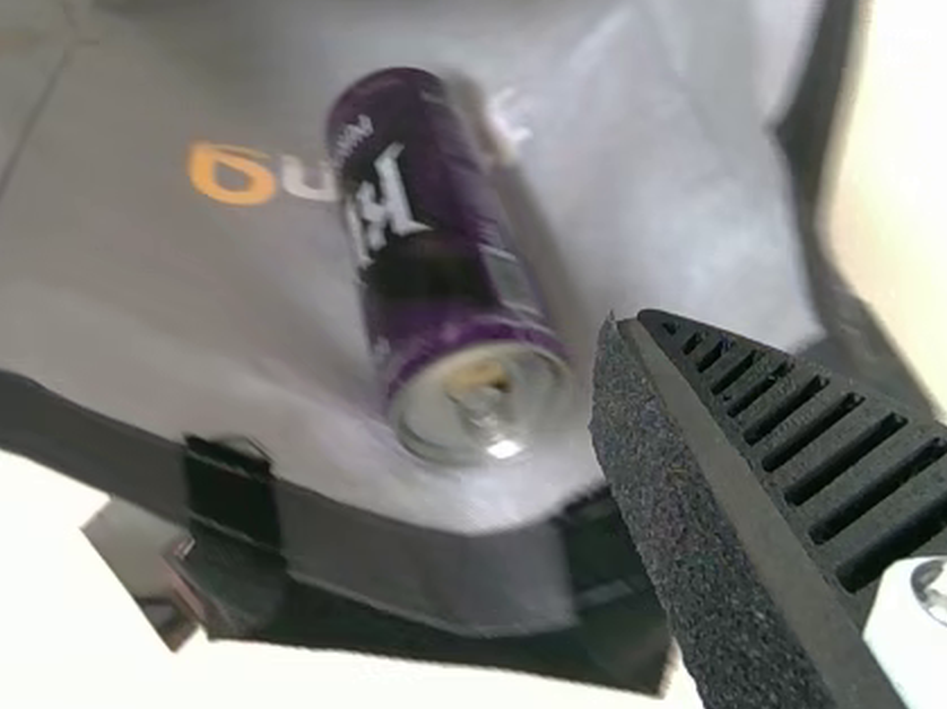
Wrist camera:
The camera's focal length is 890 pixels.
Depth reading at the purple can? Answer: 10.0 inches.
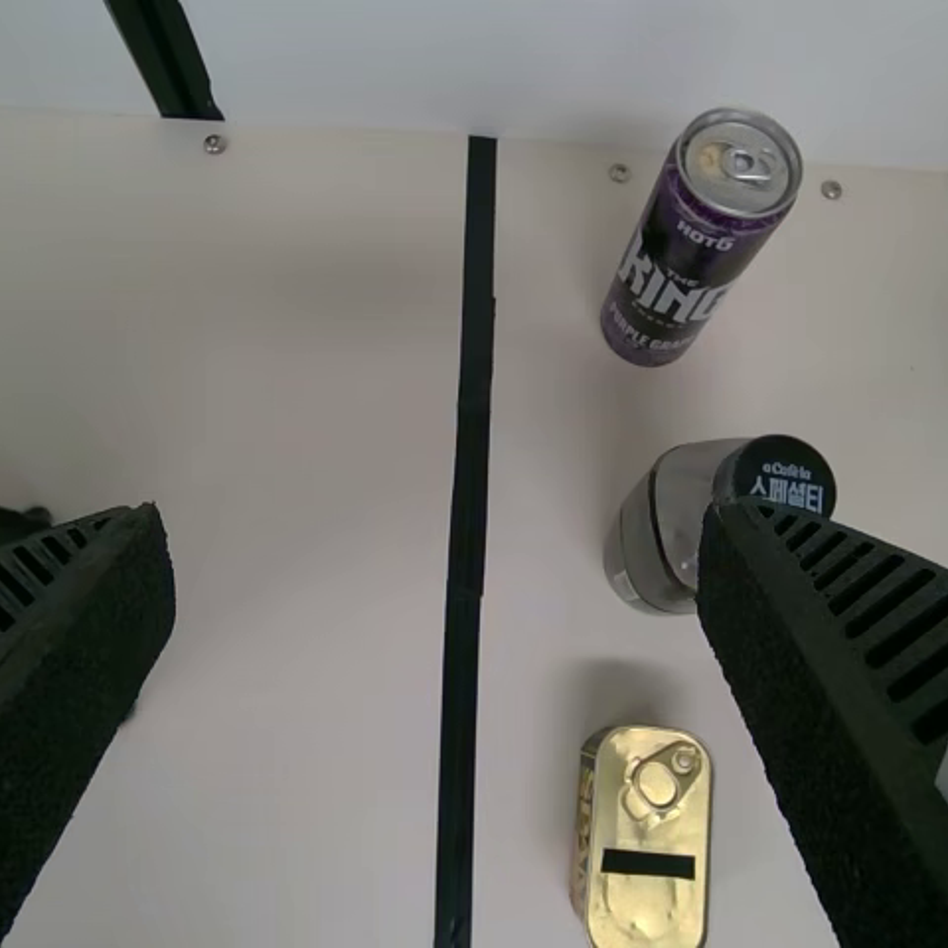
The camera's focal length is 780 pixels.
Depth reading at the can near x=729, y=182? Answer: 12.7 inches.
